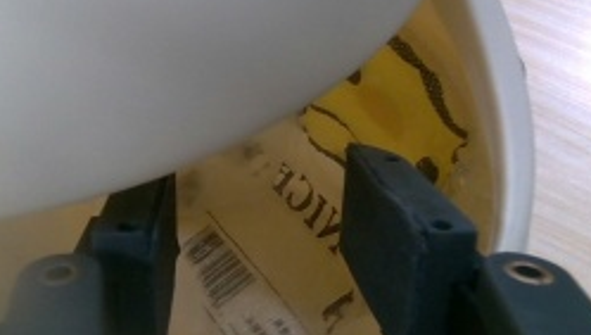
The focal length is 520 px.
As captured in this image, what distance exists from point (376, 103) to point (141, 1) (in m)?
0.11

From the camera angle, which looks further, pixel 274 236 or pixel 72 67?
pixel 274 236

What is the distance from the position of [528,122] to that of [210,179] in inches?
6.50

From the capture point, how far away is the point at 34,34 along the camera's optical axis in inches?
2.25

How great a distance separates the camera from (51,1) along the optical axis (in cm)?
5.6

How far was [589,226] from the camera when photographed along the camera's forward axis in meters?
0.25

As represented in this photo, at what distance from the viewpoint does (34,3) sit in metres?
0.06

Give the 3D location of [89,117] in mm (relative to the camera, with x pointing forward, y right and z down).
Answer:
(65, -28, -7)

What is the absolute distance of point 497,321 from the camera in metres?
0.07

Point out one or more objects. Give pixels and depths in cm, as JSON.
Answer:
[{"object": "yellow printed packet", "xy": [331, 191], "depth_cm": 23.5}]

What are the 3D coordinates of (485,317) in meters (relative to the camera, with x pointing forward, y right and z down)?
(0.071, 0.024, 0.019)

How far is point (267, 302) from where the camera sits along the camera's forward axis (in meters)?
0.22

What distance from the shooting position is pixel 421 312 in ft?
0.26

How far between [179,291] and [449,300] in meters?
0.16

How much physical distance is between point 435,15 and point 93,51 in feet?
0.24

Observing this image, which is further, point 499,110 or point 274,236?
point 274,236

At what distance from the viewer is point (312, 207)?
23.8 centimetres

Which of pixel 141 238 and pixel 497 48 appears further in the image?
pixel 497 48
